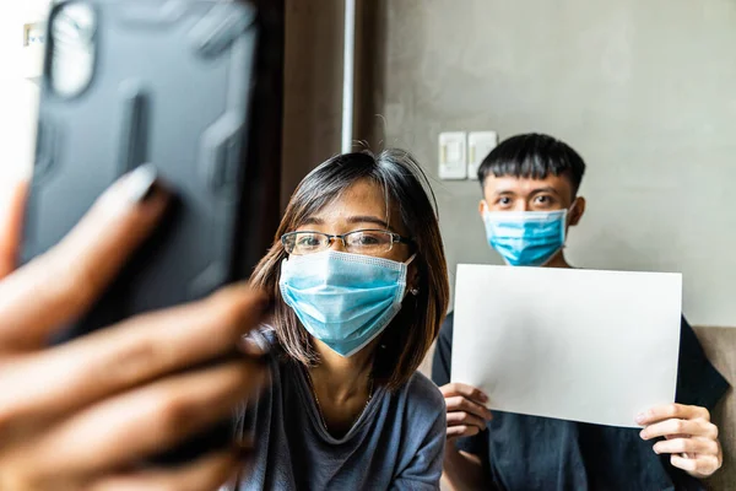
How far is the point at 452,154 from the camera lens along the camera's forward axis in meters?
1.36

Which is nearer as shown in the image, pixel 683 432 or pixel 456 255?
pixel 683 432

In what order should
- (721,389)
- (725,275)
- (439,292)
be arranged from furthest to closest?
(725,275)
(721,389)
(439,292)

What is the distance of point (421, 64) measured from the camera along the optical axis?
139cm

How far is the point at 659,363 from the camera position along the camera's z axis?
82cm

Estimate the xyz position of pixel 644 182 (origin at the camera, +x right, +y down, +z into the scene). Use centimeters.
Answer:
(65, -15, 126)

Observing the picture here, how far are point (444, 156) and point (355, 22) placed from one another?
0.40 metres

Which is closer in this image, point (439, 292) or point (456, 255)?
point (439, 292)

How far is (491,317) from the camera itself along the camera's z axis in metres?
0.90

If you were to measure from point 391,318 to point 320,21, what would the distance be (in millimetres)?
618

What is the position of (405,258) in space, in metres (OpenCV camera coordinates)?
(0.05, 0.02, 0.74)

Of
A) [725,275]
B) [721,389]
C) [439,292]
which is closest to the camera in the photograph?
[439,292]

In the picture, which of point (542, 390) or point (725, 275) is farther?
point (725, 275)

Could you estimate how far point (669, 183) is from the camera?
1.25 m

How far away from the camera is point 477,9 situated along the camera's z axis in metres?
1.36

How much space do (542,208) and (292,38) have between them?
2.17 feet

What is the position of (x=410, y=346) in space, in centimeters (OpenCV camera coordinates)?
(6, 15, 80)

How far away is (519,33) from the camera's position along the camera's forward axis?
1326 millimetres

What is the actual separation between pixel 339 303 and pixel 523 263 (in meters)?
0.50

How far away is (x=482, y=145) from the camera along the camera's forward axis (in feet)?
4.39

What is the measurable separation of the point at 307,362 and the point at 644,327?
52cm

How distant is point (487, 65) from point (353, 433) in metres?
1.00

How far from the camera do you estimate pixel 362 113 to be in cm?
141
